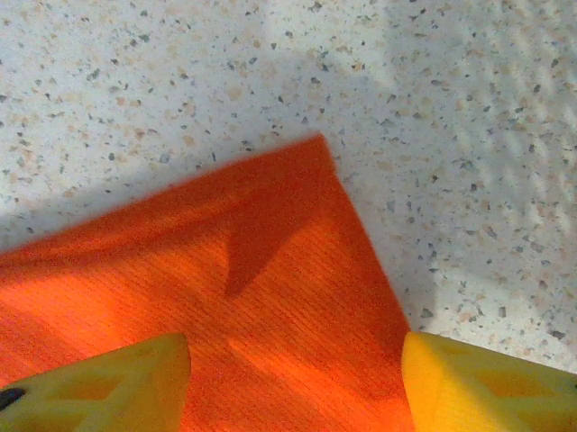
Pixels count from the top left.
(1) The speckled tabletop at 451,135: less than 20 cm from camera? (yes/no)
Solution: Yes
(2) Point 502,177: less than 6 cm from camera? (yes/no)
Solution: No
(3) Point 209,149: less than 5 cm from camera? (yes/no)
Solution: No
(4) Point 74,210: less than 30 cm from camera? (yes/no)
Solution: Yes
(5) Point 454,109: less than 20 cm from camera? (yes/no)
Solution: Yes
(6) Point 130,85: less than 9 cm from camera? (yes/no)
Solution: No
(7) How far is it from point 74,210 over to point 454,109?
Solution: ~13 cm
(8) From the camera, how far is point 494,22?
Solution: ~11 cm
